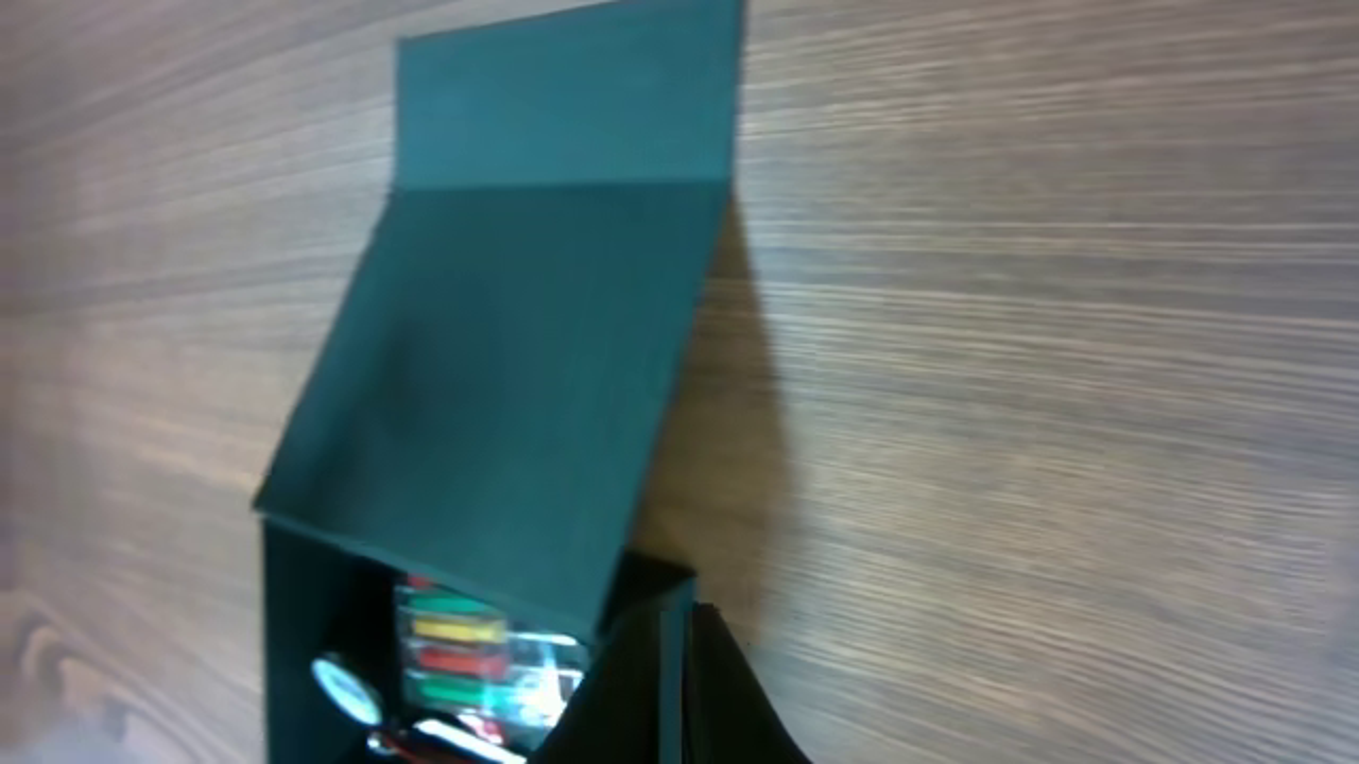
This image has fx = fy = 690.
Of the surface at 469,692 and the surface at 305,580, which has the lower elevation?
It's the surface at 469,692.

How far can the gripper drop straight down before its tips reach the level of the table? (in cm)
I'd estimate 18.2 cm.

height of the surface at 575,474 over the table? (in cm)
Its height is 5.6 cm.

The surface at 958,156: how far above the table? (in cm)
Its height is 0.0 cm.

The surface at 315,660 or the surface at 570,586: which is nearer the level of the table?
It's the surface at 315,660.

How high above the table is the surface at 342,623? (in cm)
It's 4.0 cm up.

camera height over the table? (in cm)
The camera is at 26.1 cm.

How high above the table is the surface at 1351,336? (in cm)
It's 0.0 cm up.

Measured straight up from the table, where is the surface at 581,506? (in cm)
Its height is 6.1 cm.

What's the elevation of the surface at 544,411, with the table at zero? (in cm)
It's 4.6 cm up.

